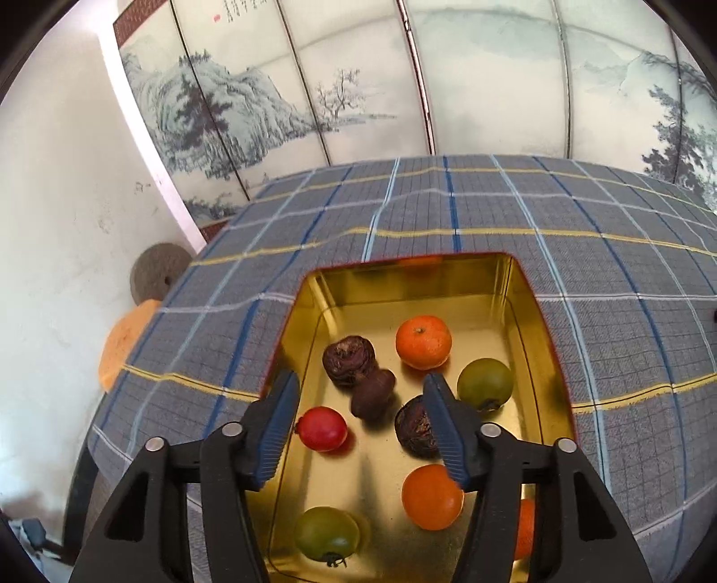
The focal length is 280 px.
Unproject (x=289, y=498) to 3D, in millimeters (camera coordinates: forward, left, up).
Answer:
(151, 48, -134)

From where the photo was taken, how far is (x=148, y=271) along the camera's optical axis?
1.190m

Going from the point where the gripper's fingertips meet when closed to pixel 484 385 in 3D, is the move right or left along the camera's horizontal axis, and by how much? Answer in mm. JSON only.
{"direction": "right", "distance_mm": 75}

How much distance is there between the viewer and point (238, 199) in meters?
1.319

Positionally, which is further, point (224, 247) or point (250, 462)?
point (224, 247)

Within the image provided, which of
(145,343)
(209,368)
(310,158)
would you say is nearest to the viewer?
(209,368)

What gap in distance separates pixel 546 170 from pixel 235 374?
1.972ft

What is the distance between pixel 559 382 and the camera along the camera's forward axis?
0.121 meters

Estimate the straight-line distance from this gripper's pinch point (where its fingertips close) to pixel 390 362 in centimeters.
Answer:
8.7

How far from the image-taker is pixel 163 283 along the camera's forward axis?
1.276 meters

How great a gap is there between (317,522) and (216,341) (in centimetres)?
20.7

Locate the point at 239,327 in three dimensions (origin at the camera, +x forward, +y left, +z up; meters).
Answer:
(0.265, 0.124, -0.025)

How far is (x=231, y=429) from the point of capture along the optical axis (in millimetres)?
71

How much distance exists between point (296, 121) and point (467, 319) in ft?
3.753

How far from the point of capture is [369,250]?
318 mm

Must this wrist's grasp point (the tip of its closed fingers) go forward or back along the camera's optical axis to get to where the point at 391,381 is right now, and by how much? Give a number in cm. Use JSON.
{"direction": "forward", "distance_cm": 4.5}

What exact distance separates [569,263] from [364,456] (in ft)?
0.903

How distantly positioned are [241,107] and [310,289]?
3.981 ft

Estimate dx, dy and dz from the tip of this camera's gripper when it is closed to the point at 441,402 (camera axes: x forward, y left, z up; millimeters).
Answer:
(-41, -29, 0)

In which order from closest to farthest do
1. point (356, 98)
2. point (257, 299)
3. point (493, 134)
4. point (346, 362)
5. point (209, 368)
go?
point (346, 362)
point (209, 368)
point (257, 299)
point (493, 134)
point (356, 98)

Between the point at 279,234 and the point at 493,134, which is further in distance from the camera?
the point at 493,134

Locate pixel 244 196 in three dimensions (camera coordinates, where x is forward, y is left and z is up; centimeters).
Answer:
(129.7, 60.9, 56.9)

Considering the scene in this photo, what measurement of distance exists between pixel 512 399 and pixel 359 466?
11.6 cm

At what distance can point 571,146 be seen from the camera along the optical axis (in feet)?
1.997

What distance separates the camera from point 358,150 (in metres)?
0.962

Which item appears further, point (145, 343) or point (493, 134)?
point (493, 134)

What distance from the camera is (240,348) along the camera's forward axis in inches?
9.98
